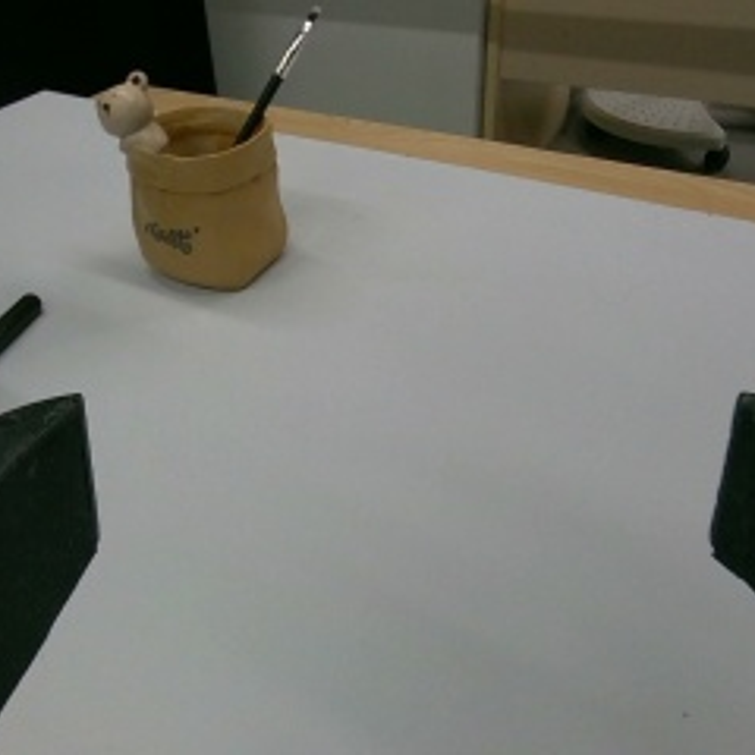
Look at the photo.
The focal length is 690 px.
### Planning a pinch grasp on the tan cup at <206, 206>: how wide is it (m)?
roughly 0.075 meters

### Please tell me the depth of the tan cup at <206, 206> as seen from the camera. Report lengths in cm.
roughly 33.9 centimeters

